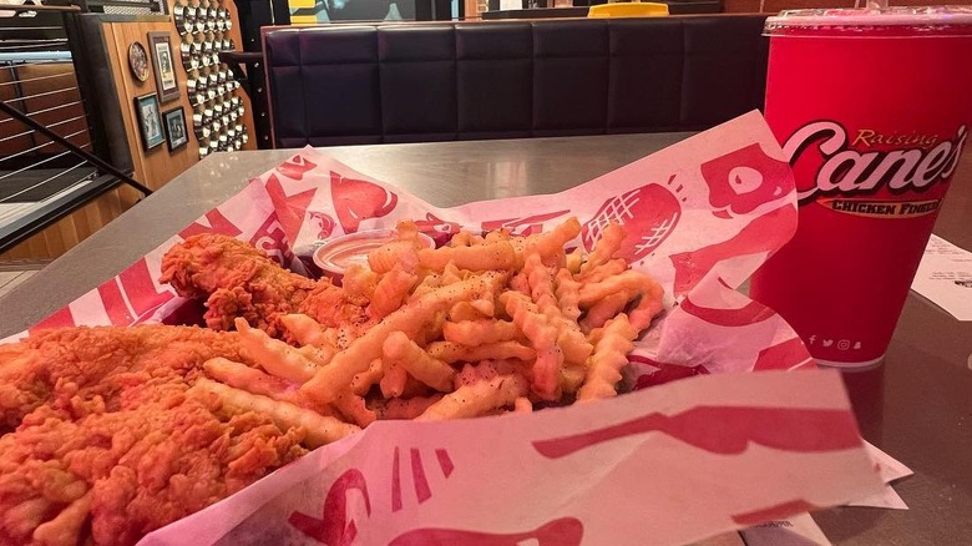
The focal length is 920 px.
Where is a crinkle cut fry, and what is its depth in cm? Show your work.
Location: (390, 324)
Edges: (303, 392), (495, 272)
Size in the image = sqrt((495 - 303)^2 + (392 - 272)^2) = 226 px
Actual size ≈ 7.9 cm
Depth = focal length * actual size / size in the image = 920 * 7.9 / 226 = 32.2 cm
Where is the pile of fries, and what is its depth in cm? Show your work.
Location: (450, 334)
Edges: (192, 394), (659, 286)
Size in the image = sqrt((659 - 192)^2 + (394 - 286)^2) = 479 px
Actual size ≈ 17.5 cm
Depth = focal length * actual size / size in the image = 920 * 17.5 / 479 = 33.6 cm
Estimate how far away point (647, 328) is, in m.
0.38
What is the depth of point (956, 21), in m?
0.31
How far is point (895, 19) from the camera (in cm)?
31.6
